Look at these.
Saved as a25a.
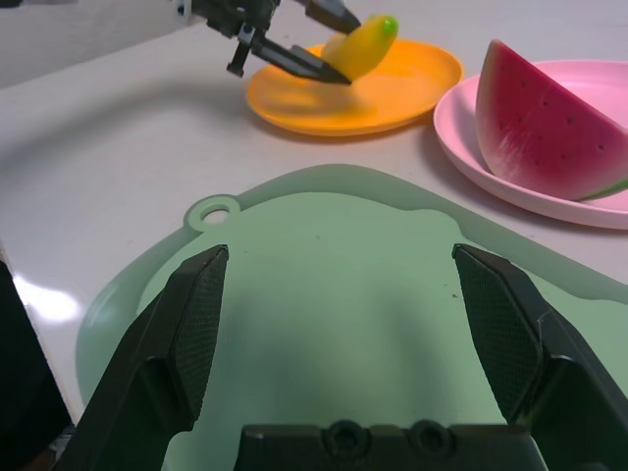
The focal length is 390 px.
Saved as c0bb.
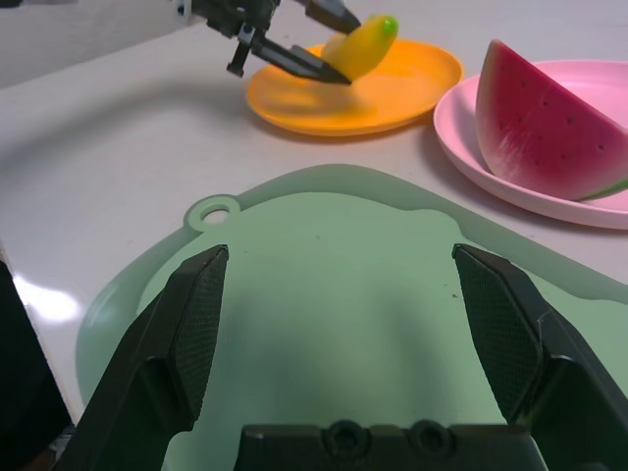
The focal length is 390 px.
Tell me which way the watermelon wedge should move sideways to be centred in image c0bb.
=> Left.
